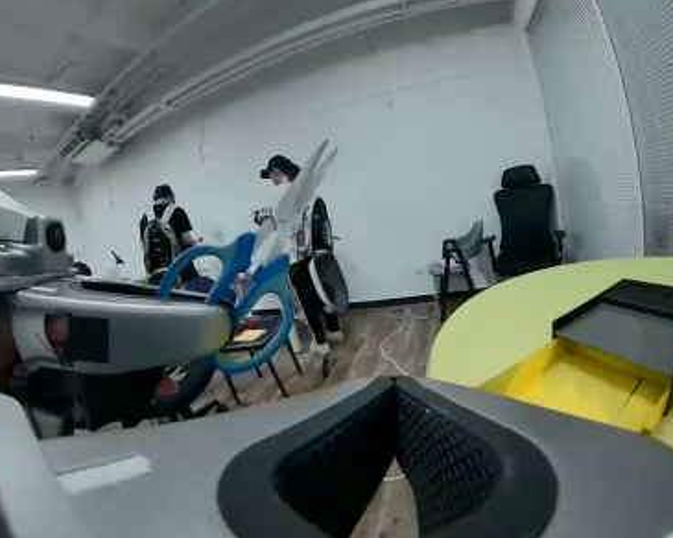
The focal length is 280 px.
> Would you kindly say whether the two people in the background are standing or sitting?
The two people are standing.
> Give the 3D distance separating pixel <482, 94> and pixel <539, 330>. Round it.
About 2.5 meters
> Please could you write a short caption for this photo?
Gripper holding blue-handled scissors in a workroom
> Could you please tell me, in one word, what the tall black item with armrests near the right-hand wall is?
Chair
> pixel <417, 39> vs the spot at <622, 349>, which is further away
Pixel <417, 39>
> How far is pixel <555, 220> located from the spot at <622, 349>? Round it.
About 2.3 meters
